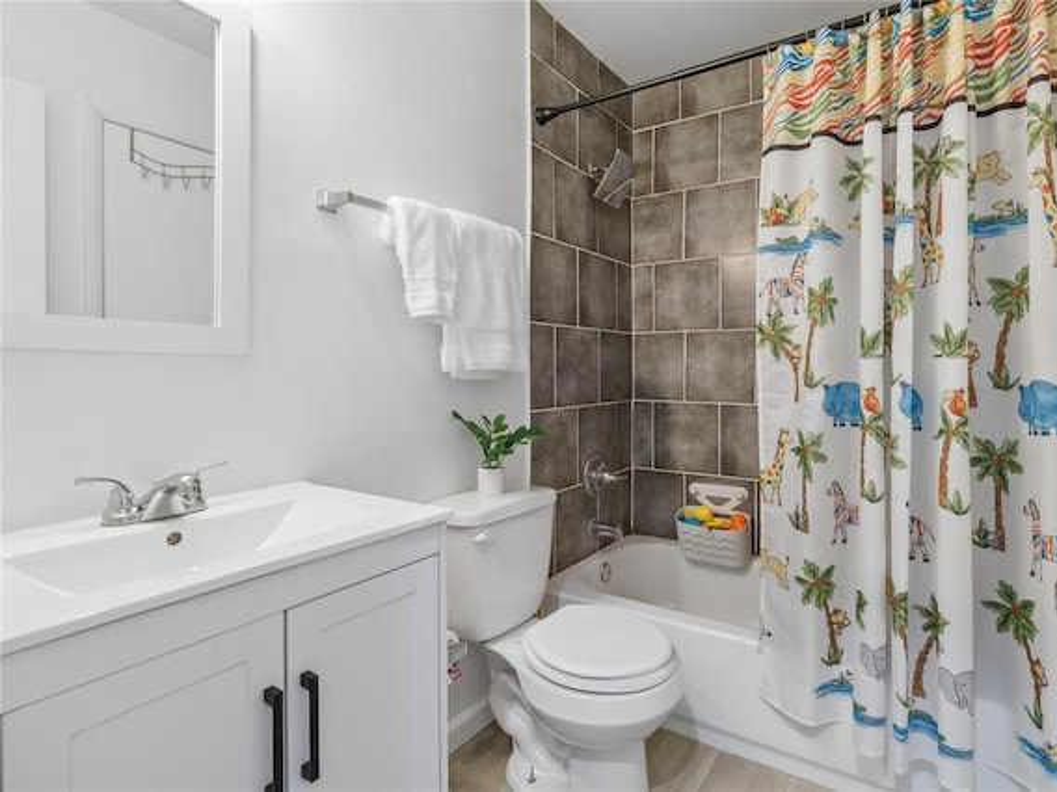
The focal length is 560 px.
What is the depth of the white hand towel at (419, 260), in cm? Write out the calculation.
Opposite edges: (420, 200), (419, 320)
Physical size ≈ 31.1 cm
Apparent size = √((420 - 419)² + (320 - 200)²) = 120 px
Depth = focal length · physical size / apparent size = 560 · 31.1 / 120 = 145.1 cm
